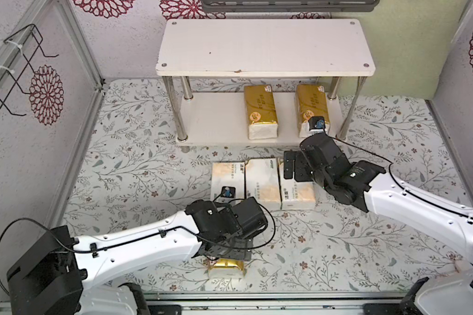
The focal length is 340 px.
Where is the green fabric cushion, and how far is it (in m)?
(411, 32), 0.999 m
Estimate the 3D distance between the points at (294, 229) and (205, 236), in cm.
42.2
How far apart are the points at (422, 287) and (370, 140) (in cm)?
48.7
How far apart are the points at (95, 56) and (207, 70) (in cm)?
62.6
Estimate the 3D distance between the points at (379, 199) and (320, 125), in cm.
23.0
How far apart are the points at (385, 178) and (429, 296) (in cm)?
23.5
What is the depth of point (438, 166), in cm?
101.6
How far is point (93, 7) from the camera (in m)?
1.055
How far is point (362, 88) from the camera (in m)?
0.836
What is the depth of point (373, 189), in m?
0.575
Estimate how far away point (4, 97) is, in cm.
74.7
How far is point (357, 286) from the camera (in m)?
0.808
